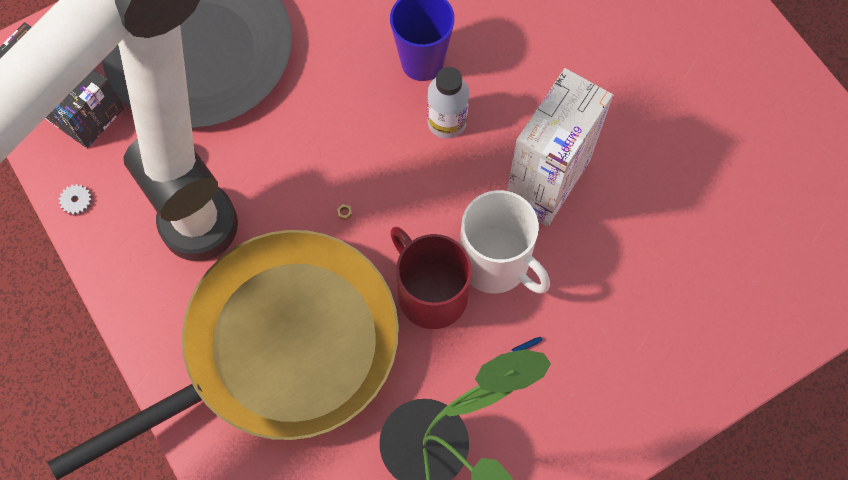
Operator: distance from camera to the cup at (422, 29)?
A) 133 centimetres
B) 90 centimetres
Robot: A
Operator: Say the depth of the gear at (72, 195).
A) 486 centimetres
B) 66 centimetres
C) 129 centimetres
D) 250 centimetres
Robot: C
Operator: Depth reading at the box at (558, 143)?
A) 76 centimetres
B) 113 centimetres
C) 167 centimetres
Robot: B
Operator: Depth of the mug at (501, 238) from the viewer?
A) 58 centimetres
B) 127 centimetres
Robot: B
